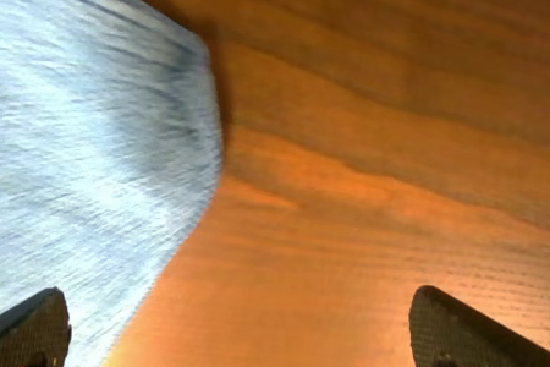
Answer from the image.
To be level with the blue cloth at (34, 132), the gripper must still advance 49 millimeters.
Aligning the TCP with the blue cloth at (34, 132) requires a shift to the left.
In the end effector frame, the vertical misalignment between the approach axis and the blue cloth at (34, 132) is 30 millimeters up.
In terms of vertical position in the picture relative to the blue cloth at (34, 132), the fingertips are further down.
